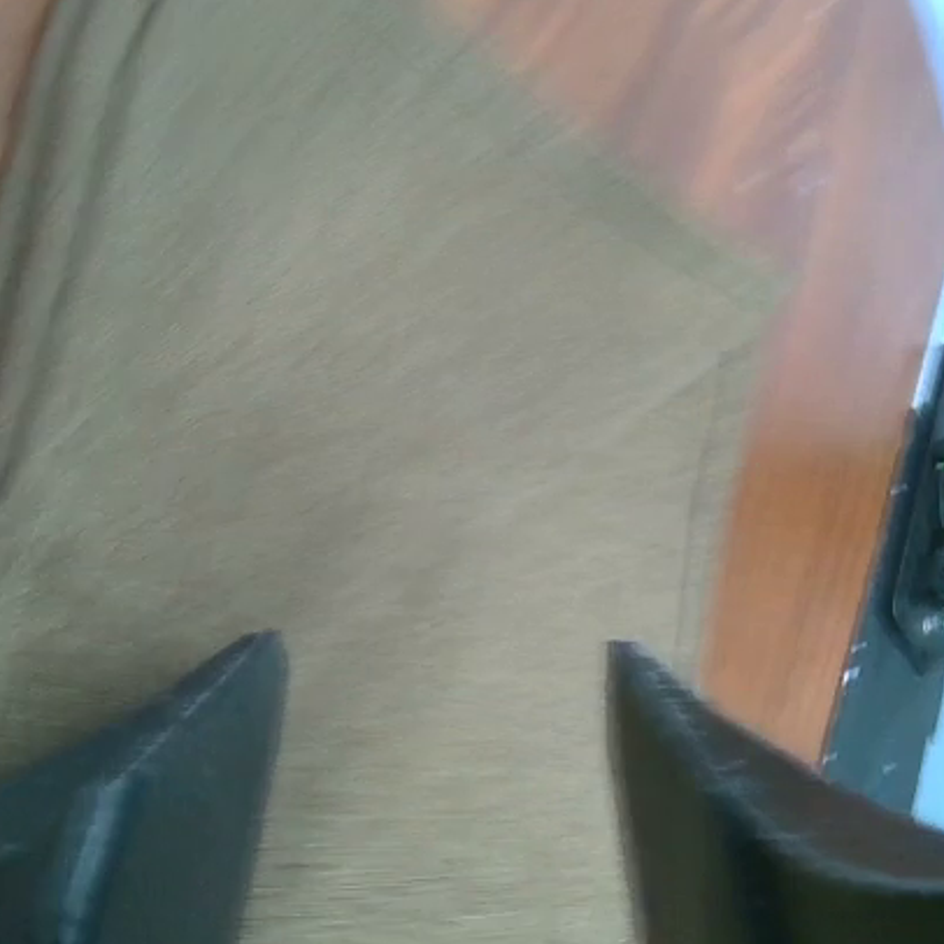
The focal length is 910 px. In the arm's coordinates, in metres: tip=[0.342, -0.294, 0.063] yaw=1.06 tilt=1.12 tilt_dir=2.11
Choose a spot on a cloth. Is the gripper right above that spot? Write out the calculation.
Cloth: at (333, 359)
Going straight down, the gripper lands at: (258, 636)
Error right in the image ~ 0.017 m
Error up in the image ~ 0.060 m
Image right, in the arm's axes = (cos(yaw), sin(yaw)) = (cos(1.06), sin(1.06)) = (0.489, 0.872)
Image up, in the arm's axes = (-sin(yaw), cos(yaw)) = (-0.872, 0.489)
Move = error right * image right + error up * image up = 0.017 * (0.489, 0.872) + 0.060 * (-0.872, 0.489) = (-0.044, 0.044) m
Target = tip + move = (0.342, -0.294) + (-0.044, 0.044) = (0.298, -0.250) m
Length of the move = sqrt((-0.044)**2 + 0.044**2) = 0.062 m
Lined up (within 0.02 m)? 0.062 >= 0.02, so no
